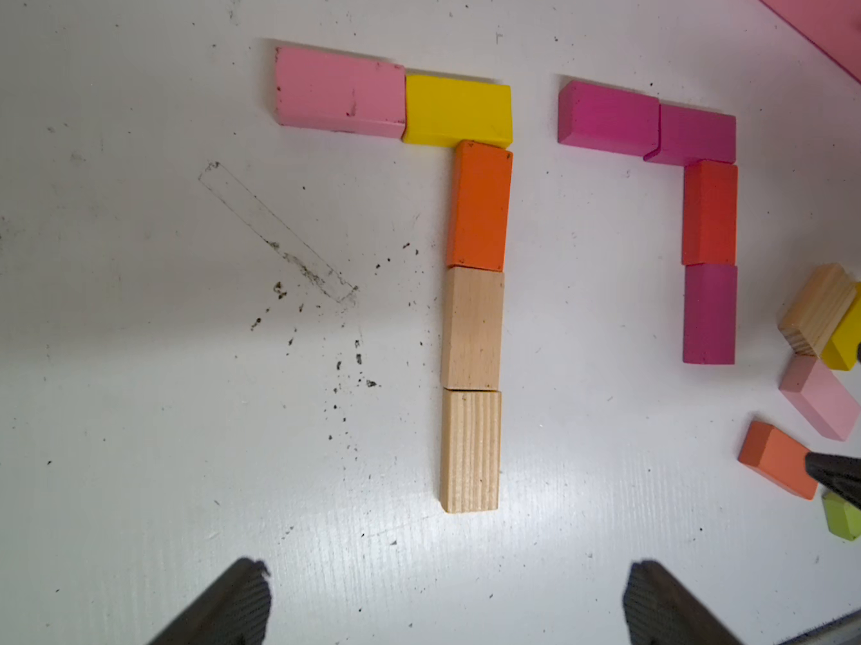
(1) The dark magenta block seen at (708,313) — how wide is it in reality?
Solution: 3 centimeters
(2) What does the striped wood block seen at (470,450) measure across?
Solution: 3 centimeters
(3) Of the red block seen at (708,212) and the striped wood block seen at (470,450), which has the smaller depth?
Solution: the striped wood block
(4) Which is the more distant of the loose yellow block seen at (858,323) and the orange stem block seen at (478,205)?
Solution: the loose yellow block
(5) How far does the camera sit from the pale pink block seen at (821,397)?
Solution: 30 centimeters
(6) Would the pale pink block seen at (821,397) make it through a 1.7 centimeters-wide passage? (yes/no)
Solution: no
